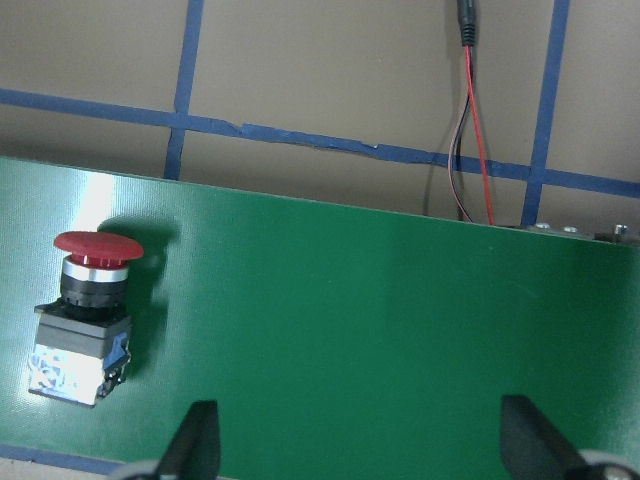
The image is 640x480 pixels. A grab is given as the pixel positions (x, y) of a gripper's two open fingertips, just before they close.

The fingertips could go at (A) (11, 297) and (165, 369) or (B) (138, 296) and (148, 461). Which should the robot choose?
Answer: A

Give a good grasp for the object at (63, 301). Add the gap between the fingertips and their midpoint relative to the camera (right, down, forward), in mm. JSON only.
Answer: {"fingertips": [[30, 302], [152, 324]], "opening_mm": 63, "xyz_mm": [-116, 37, 234]}

